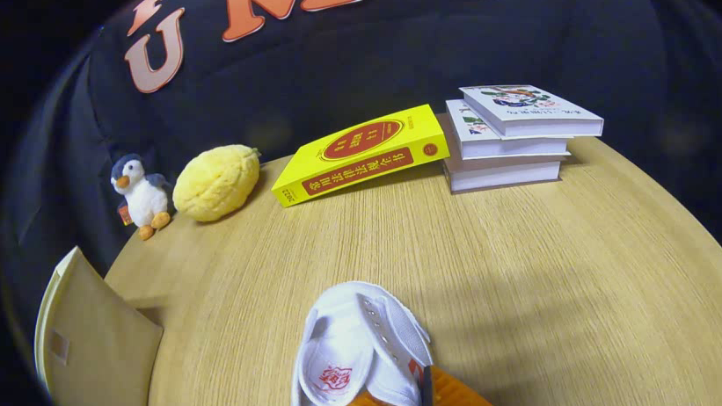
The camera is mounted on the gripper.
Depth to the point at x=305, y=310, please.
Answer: 26.8 cm
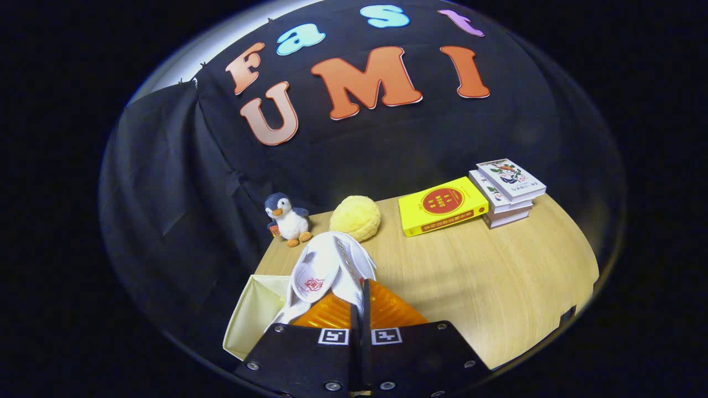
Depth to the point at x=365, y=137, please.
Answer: 67.1 cm
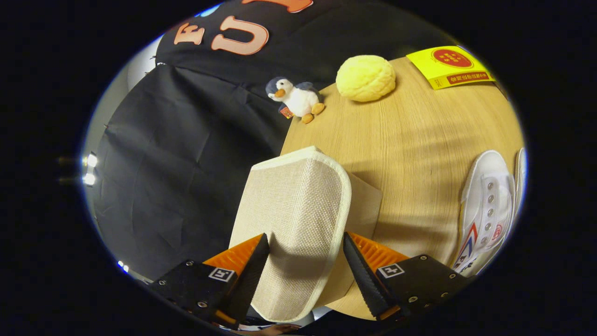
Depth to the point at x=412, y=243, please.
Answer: 17.4 cm
